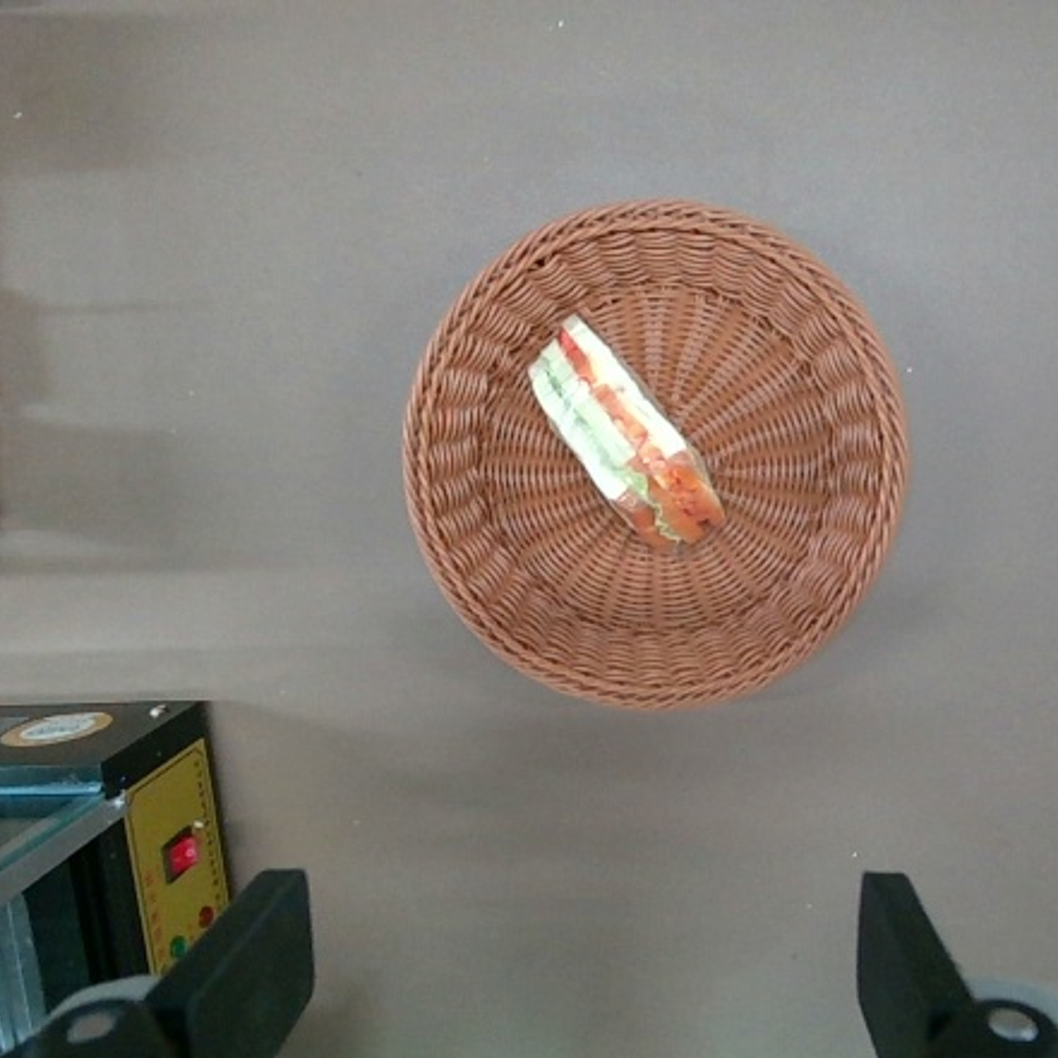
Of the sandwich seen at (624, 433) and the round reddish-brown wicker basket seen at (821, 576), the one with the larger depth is the round reddish-brown wicker basket.
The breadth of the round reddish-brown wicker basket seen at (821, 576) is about 29.1 centimeters.
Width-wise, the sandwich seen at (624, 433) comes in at 4.9 centimeters.
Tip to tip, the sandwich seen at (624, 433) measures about 14.2 centimeters.
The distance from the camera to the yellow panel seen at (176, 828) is 58.7 centimeters.
